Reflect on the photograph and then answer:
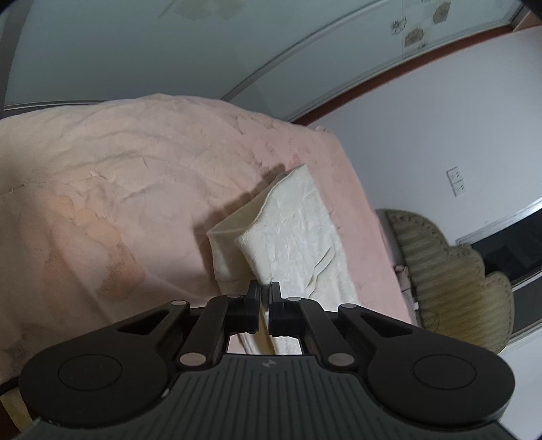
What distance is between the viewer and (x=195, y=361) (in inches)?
2.40

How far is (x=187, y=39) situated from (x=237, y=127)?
19.36 inches

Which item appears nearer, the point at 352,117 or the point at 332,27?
the point at 332,27

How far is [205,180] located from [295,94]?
1.220 metres

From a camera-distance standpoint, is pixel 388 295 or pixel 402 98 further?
pixel 402 98

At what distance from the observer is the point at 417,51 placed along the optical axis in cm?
108.2

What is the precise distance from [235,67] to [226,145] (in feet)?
2.325

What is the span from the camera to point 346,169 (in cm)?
69.2

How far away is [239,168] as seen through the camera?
0.251 m

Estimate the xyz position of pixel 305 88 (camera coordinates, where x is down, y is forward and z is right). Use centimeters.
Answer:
(-72.6, 118.0, 19.2)

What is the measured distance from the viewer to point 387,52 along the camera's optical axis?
3.393 feet

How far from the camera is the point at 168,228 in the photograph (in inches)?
6.59

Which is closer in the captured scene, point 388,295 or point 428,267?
point 388,295

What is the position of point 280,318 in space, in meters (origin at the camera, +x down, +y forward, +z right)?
(0.036, 0.098, 0.005)

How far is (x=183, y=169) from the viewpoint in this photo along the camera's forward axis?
194 millimetres

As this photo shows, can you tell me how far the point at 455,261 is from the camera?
1.339 meters

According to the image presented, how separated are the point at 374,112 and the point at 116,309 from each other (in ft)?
5.628

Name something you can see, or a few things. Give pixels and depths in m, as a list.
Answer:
- olive headboard [450, 270]: 1.364 m
- pink-covered bed [119, 189]: 0.147 m
